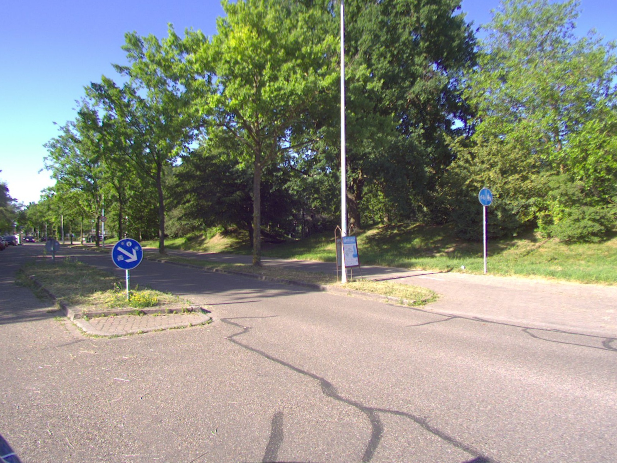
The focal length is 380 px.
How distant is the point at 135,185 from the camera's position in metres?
36.5

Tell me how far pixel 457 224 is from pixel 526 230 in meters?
3.28

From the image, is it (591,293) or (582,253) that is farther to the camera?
(582,253)

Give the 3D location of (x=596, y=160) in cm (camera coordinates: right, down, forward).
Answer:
(1253, -303, 1774)

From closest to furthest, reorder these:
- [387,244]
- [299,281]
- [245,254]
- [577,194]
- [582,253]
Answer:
1. [299,281]
2. [582,253]
3. [577,194]
4. [387,244]
5. [245,254]

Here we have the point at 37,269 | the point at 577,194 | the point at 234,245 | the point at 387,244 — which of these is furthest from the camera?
the point at 234,245

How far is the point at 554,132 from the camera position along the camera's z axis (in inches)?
815

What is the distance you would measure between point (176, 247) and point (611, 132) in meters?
33.2

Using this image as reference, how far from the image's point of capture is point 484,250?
1852cm

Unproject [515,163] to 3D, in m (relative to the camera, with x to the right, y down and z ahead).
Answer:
(10.45, -3.35, 20.28)

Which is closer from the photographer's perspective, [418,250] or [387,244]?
[418,250]

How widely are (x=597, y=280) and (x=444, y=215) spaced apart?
44.1ft

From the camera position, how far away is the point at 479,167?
63.3ft

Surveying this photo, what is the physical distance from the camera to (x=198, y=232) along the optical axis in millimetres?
40248

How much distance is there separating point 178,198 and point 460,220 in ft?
67.1

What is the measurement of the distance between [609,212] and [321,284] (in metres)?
14.2

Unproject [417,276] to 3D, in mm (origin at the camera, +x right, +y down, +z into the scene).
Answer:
(3518, 1408, 12758)

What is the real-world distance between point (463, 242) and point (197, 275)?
14.0 m

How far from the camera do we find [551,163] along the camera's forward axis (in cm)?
2129

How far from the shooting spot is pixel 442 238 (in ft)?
71.8

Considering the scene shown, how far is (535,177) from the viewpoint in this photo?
64.2 ft

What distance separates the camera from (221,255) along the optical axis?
25332 millimetres

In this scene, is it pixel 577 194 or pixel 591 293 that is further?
pixel 577 194
